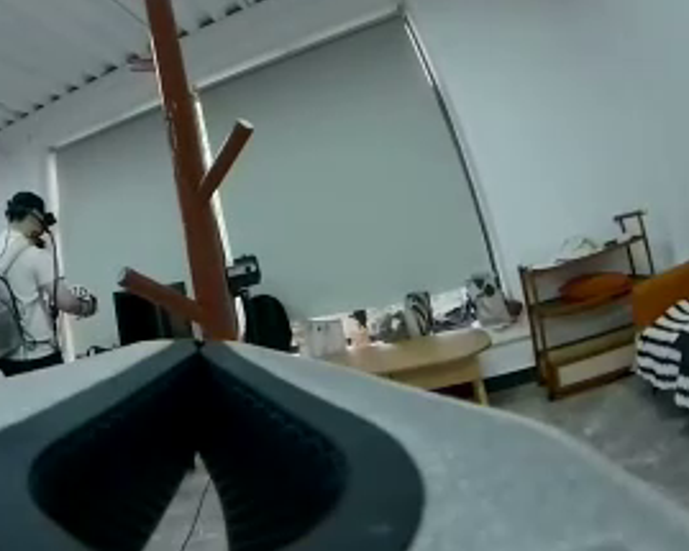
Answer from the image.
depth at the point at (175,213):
281 centimeters.
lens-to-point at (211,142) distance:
273 centimeters.
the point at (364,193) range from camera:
263 centimeters.
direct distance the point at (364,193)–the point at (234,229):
98 centimeters.
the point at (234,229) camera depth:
277 centimeters.
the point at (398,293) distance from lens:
267 centimeters.
